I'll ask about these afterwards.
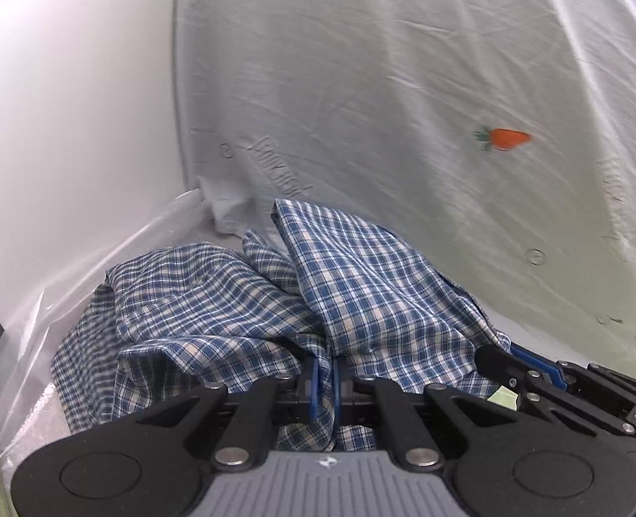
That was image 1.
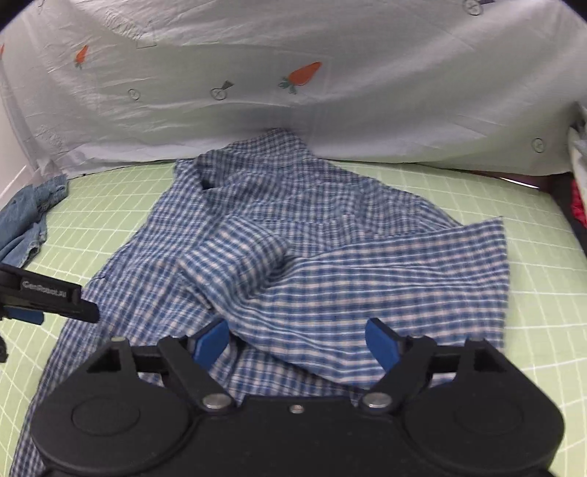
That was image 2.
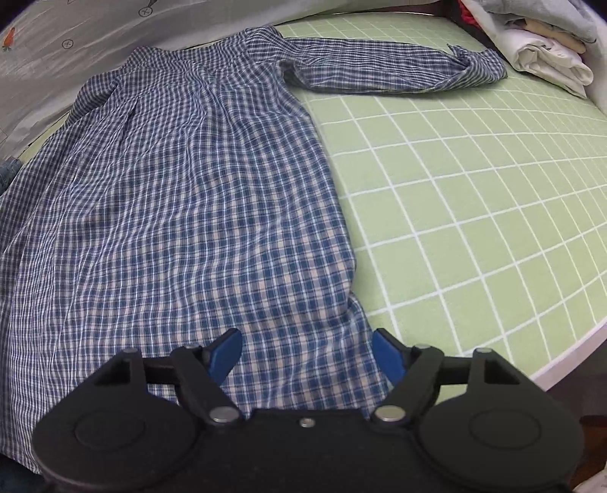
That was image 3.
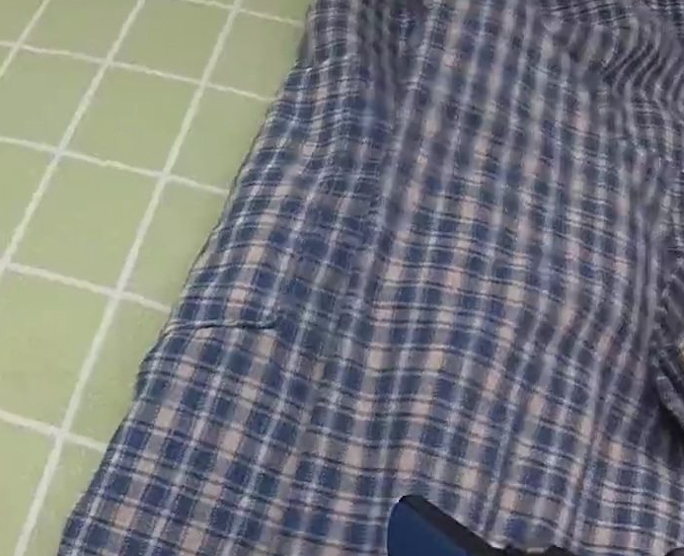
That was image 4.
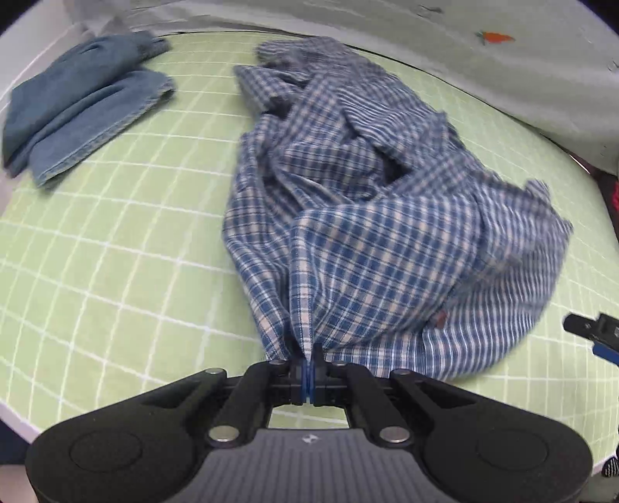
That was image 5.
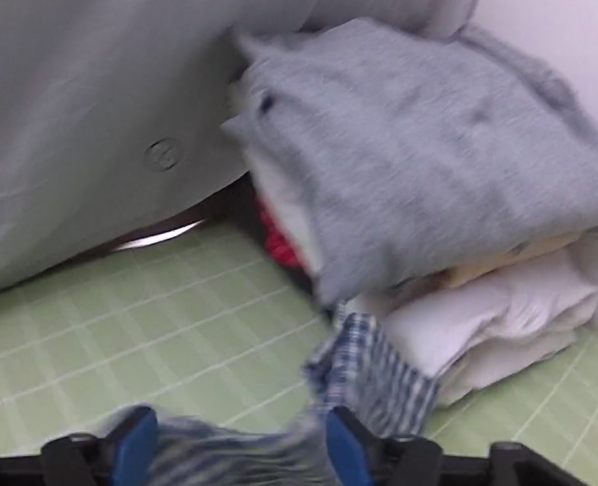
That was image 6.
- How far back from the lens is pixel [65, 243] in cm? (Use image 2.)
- Somewhere near 33.8 cm.
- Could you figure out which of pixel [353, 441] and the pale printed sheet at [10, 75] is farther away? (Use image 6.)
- I think the pale printed sheet at [10, 75].
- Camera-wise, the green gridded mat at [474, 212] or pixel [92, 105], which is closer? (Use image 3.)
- The green gridded mat at [474, 212] is in front.
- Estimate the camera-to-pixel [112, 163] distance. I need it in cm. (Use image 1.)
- That's 35.8 cm.
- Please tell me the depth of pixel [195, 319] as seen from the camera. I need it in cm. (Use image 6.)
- Depth: 37.7 cm.
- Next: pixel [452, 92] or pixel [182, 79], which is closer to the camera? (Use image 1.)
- Pixel [452, 92], I think.
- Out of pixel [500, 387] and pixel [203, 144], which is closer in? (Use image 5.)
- Pixel [500, 387], by the look of it.
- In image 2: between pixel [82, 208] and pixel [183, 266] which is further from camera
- Pixel [82, 208] is farther.
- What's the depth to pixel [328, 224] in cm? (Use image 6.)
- Somewhere near 25.9 cm.
